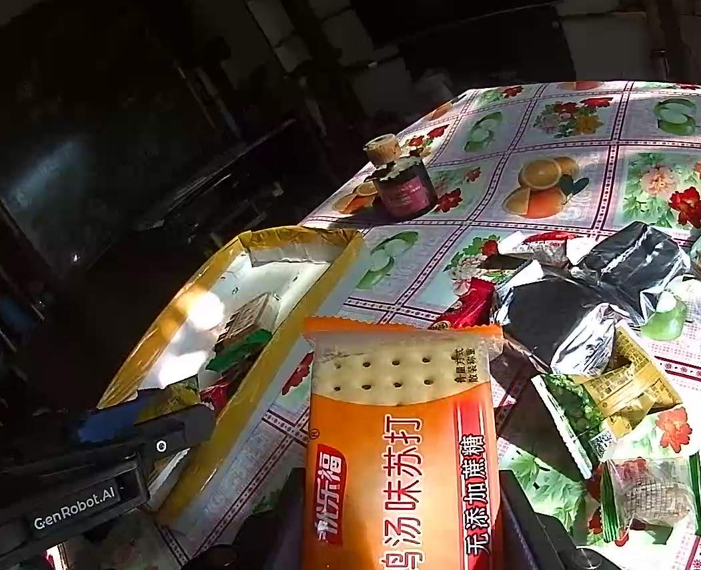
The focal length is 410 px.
Okay, how far behind the orange soda cracker pack at pixel (401, 498) does the spot at pixel (456, 187) sit?
Answer: 35.0cm
How far does the camera sit from the spot at pixel (100, 414)?
Answer: 18.5cm
What distance separates the spot at pixel (330, 203) from the camera?
Answer: 56.5cm
Give the depth of the spot at pixel (130, 159) relative to the camera.
Answer: 280.8cm
